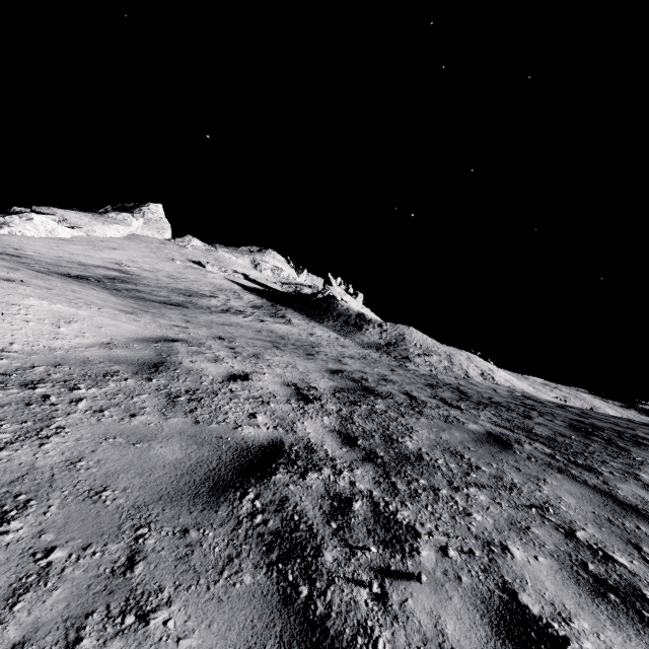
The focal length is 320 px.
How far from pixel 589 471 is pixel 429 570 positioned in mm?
4065

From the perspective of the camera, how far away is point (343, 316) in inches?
1146

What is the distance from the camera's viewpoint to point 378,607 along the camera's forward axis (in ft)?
5.24

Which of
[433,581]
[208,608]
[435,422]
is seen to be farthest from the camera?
[435,422]

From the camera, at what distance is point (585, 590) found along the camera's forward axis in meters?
2.06

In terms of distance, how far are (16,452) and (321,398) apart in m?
3.75

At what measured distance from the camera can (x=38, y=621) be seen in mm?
1207

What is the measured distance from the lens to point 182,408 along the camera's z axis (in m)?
3.28

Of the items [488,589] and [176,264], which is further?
[176,264]

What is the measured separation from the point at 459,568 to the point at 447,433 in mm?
3010

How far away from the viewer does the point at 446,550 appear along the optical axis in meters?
2.15

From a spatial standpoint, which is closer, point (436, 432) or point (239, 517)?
point (239, 517)

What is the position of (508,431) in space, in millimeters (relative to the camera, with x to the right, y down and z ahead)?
(3403, 1978, 6000)

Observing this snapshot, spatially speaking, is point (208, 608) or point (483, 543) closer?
point (208, 608)

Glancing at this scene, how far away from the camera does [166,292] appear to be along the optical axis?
20.8 m

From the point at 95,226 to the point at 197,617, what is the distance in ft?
134

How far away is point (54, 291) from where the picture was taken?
662 centimetres

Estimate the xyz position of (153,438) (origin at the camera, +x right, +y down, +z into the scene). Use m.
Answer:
(-1.37, 0.92, 2.61)

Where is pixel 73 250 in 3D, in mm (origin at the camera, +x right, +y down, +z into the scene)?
(-18442, -5402, 23844)

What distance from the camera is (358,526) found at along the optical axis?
7.18 feet

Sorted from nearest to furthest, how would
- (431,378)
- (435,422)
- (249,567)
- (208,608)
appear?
(208,608) < (249,567) < (435,422) < (431,378)

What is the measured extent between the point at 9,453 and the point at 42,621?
1.28 metres

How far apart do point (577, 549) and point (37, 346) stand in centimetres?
581
